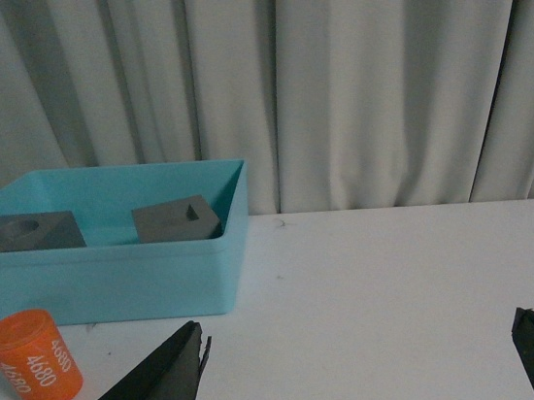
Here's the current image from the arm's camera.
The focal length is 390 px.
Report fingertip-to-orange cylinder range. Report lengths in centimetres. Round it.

32

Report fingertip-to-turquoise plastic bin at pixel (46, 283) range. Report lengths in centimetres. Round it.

40

